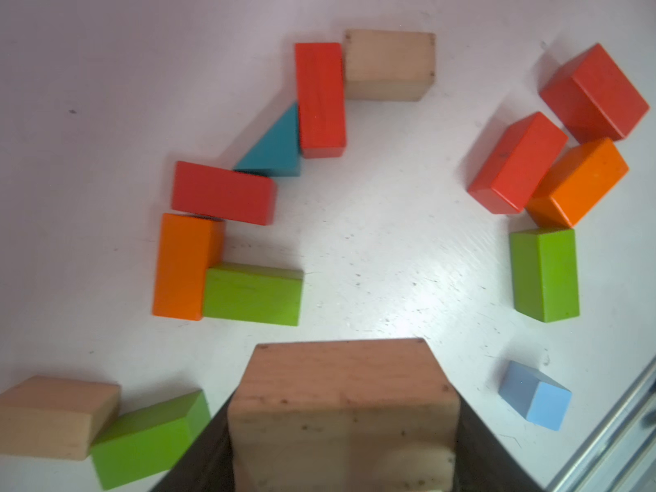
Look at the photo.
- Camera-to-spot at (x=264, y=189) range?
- 17.0 cm
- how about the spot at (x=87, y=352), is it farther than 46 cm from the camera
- Nope
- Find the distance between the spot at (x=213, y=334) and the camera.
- 20.5 cm
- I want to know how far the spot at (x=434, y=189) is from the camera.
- 20.2 cm
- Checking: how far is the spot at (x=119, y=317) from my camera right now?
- 20.0 cm
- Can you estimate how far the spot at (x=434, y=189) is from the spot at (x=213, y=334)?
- 19.1 cm
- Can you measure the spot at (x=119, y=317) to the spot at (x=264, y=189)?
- 13.6 cm
